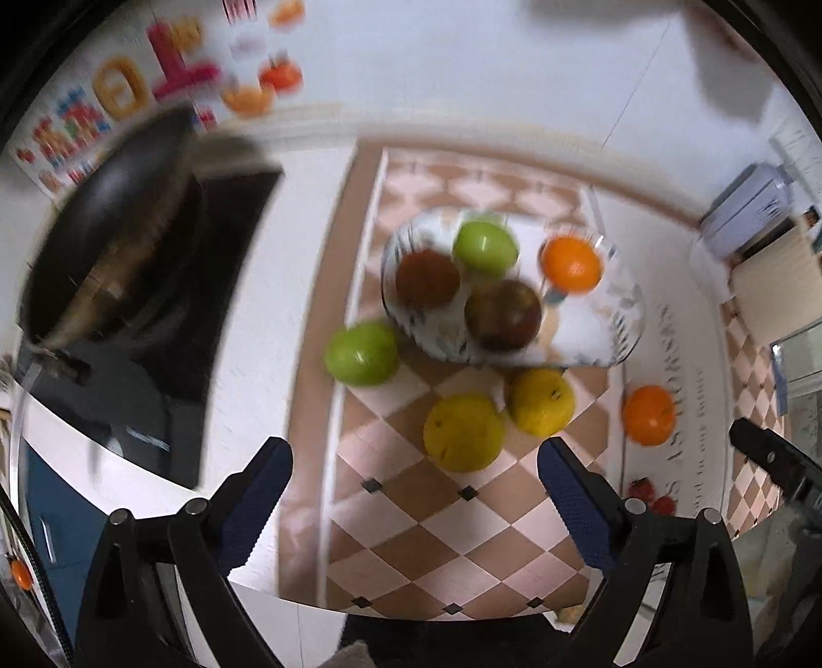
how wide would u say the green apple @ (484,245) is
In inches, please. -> 2.3in
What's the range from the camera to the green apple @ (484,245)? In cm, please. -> 25.4cm
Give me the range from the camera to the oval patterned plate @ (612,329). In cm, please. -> 28.1cm
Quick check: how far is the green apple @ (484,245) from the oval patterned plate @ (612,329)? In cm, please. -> 16.4cm
